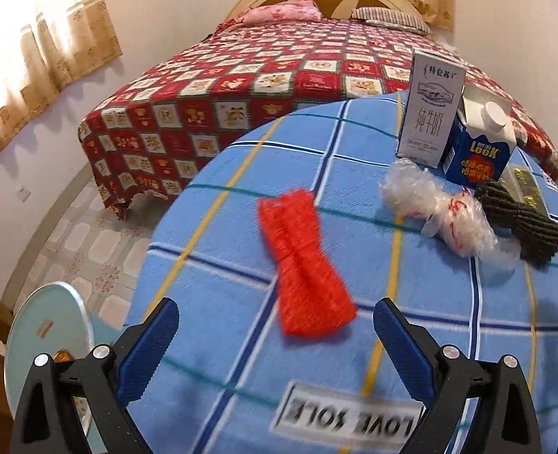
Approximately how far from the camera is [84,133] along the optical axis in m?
0.684

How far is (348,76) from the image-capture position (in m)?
0.449

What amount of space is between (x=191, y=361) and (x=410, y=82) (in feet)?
0.993

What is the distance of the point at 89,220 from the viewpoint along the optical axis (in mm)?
1142

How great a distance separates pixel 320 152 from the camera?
259 millimetres

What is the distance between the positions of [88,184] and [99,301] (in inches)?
40.85

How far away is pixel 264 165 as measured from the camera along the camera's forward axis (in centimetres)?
25.0

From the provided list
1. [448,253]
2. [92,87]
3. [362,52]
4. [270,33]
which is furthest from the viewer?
[92,87]

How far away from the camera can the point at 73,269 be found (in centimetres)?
94.0

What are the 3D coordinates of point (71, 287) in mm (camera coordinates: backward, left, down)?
(-195, 229, 65)

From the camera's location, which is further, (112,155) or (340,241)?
(112,155)

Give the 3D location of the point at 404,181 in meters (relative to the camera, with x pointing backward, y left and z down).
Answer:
(-0.179, -0.101, -0.037)

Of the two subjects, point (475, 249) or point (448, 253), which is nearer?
point (475, 249)

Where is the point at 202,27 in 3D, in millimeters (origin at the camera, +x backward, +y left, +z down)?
(-1856, 786, -2084)

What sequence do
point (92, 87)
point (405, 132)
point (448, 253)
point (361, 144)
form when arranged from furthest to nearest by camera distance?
point (92, 87) → point (361, 144) → point (405, 132) → point (448, 253)

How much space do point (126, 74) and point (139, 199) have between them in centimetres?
128.9

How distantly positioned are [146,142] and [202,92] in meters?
0.295

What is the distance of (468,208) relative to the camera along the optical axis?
15.1cm

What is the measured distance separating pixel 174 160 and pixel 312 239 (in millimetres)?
679

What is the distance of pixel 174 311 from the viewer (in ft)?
0.341

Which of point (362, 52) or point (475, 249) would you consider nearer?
point (475, 249)

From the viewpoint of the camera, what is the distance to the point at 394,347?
86mm

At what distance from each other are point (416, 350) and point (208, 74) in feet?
2.343
